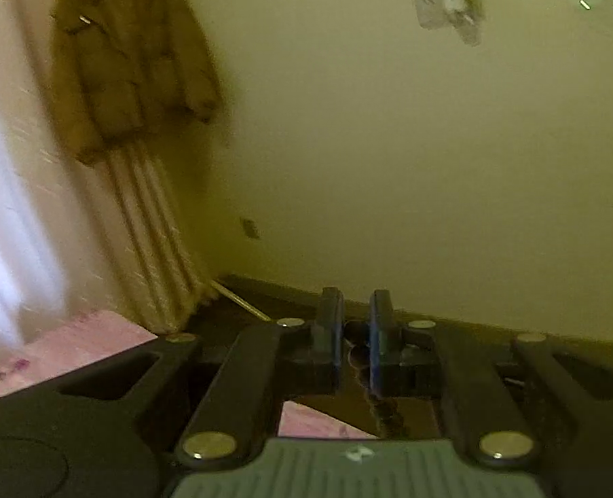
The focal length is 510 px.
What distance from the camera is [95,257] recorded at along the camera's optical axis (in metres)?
1.856

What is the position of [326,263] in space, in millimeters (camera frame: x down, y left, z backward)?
(56, -74, -1926)

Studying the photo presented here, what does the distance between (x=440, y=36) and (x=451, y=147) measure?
308 millimetres

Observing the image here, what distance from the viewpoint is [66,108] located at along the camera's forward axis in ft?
5.207

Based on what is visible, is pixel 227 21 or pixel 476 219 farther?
pixel 227 21

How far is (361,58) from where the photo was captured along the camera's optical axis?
4.464ft

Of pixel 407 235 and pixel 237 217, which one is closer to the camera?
pixel 407 235

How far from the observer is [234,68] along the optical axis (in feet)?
5.619

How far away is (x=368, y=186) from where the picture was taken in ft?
5.216

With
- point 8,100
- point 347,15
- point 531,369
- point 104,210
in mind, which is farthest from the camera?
point 104,210

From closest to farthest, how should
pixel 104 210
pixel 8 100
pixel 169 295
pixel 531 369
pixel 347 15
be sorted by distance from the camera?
pixel 531 369 → pixel 347 15 → pixel 8 100 → pixel 104 210 → pixel 169 295

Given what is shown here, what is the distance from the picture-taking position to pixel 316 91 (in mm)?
1531

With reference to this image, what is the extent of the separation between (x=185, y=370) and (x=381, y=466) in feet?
0.135

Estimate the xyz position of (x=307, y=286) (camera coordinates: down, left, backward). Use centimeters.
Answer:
(15.2, -0.1, -206.7)

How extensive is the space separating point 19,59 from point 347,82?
3.858ft

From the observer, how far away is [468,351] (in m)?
0.090

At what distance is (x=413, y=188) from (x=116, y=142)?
1.051 m

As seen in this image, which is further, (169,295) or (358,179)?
(169,295)

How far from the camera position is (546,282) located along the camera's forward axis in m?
1.341

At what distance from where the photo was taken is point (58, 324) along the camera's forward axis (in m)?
1.763

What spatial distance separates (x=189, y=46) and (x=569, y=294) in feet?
5.001

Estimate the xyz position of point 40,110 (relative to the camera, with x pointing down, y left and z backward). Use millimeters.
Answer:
(-458, 969, -1594)

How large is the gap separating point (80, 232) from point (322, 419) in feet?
4.558
